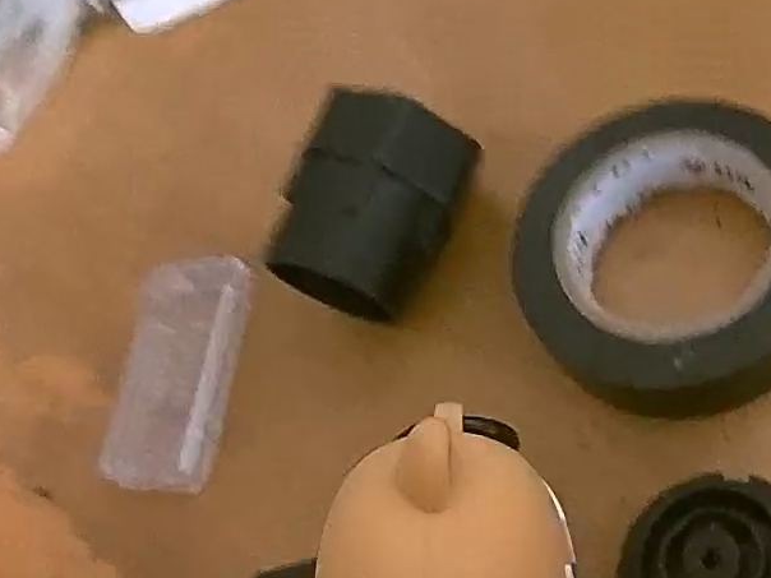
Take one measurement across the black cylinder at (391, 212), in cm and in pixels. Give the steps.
True size: about 4.0 cm
Edges: (295, 167), (445, 238)
Apparent size = sqrt((445 - 295)^2 + (238 - 167)^2) = 166 px
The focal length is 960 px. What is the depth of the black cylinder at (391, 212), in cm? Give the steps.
Distance from the camera = focal length * true size / apparent size = 960 * 4.0 / 166 = 23.1 cm
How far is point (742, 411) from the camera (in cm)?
19.8
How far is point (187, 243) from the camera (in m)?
0.288
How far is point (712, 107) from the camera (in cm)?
20.8
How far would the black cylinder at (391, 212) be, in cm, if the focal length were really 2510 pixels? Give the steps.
Distance from the camera = focal length * true size / apparent size = 2510 * 4.0 / 166 = 60.5 cm
